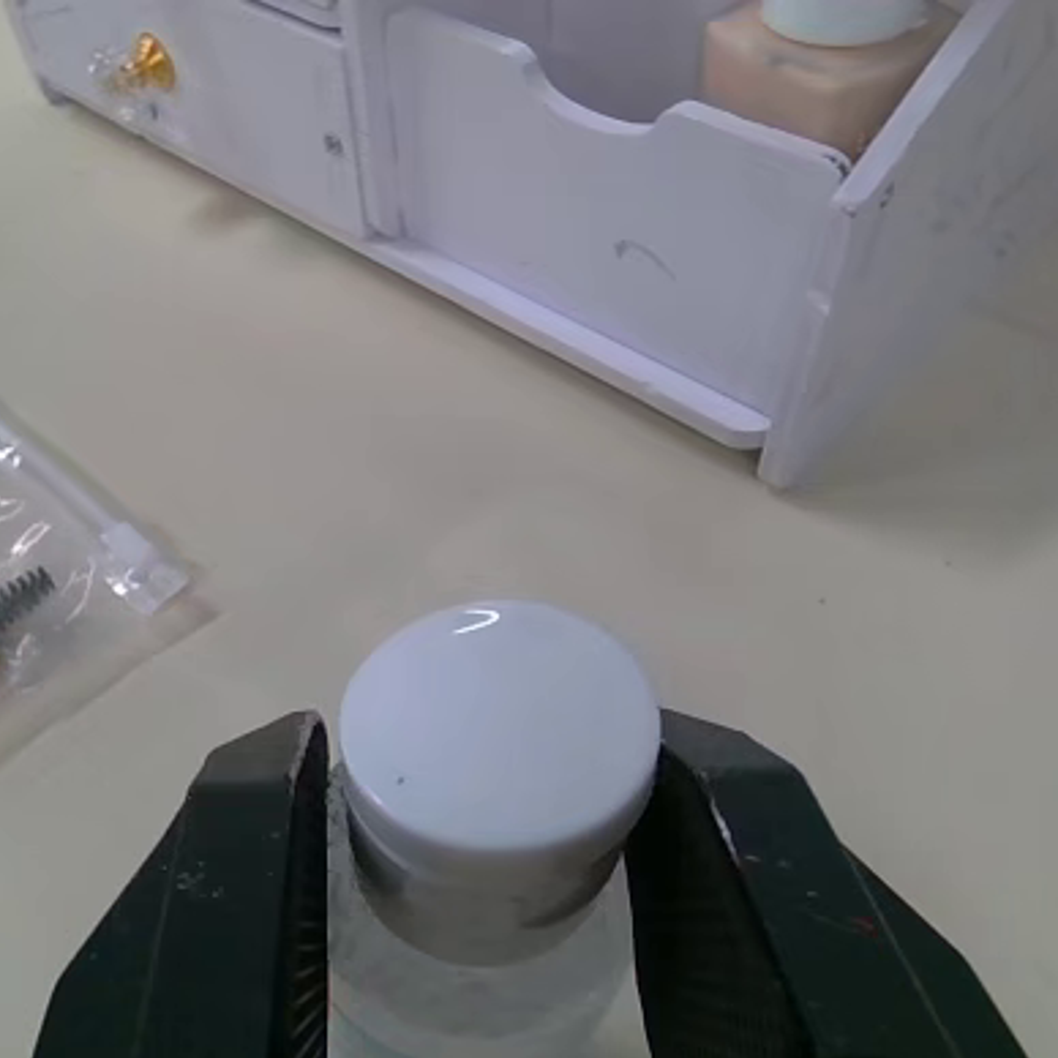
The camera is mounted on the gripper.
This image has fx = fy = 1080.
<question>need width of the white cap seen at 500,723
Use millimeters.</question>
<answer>23 millimeters, roughly.</answer>
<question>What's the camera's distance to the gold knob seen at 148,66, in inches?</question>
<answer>The camera is 11.4 inches from the gold knob seen at 148,66.</answer>
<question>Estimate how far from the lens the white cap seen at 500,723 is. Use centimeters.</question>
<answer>Estimated at 8.3 centimeters.</answer>
